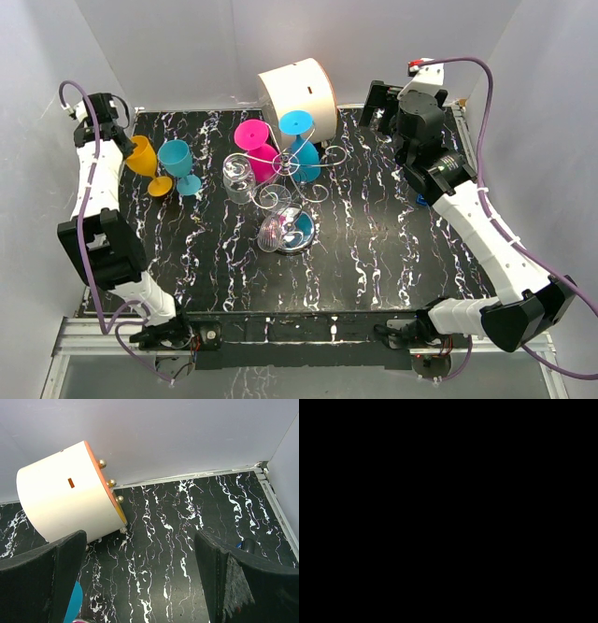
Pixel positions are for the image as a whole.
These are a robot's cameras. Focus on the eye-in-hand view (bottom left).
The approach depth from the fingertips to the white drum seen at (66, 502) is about 17.3 cm.
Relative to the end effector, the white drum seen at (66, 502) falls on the left.
